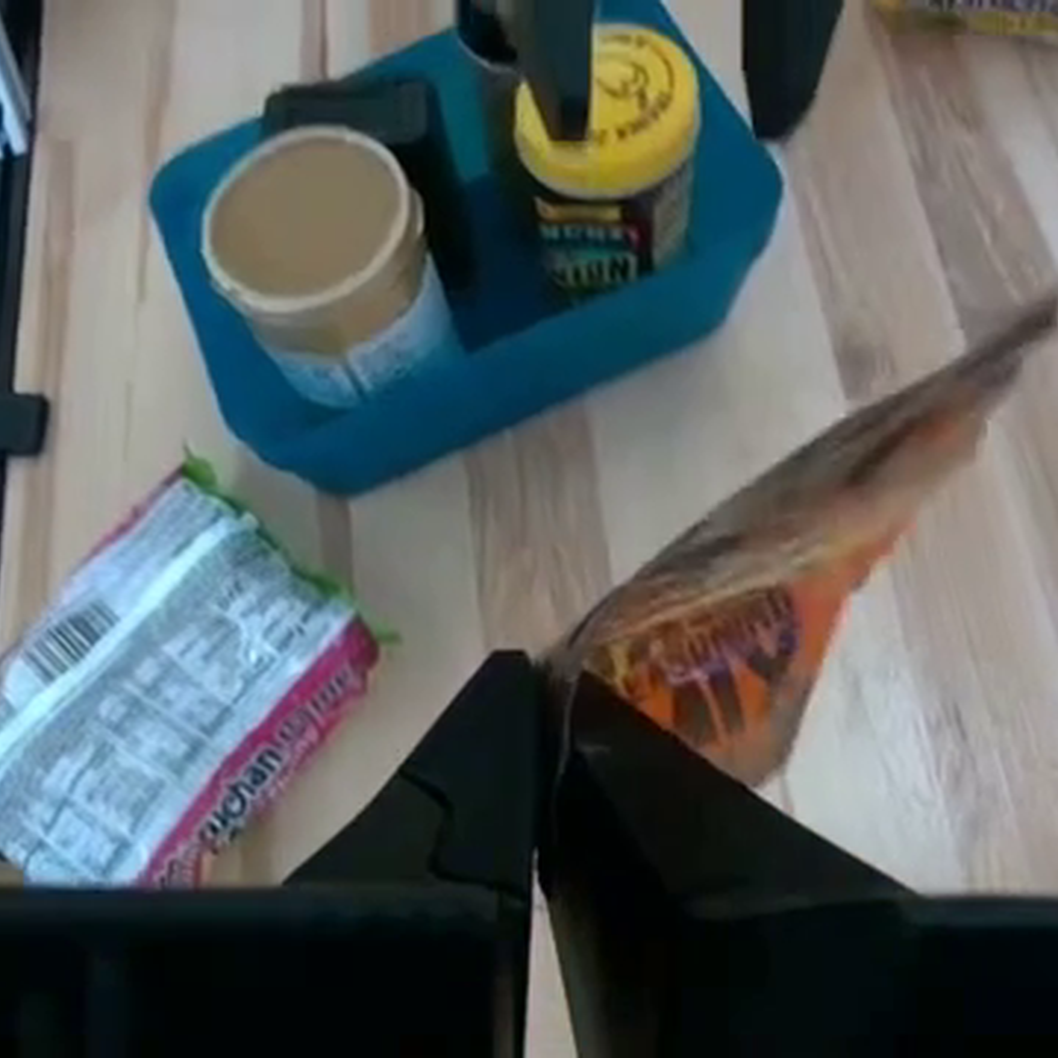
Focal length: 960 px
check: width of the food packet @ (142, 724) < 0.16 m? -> Yes
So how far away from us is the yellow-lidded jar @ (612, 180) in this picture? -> 0.254 m
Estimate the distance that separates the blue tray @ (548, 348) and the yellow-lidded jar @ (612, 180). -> 0.059 m
